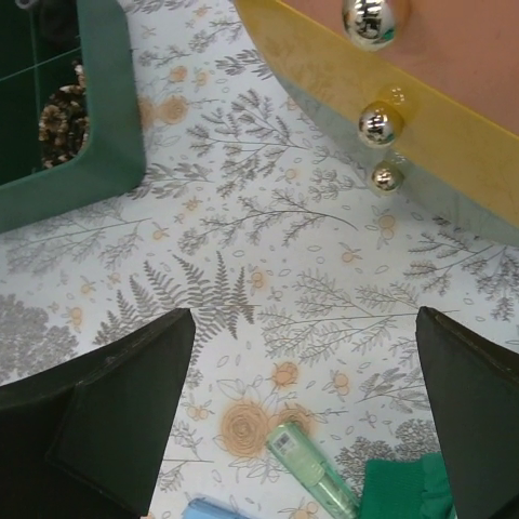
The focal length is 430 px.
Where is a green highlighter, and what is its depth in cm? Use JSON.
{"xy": [289, 443], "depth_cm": 31.8}
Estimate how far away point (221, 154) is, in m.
0.39
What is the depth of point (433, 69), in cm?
15.9
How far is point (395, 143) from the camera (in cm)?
23.7
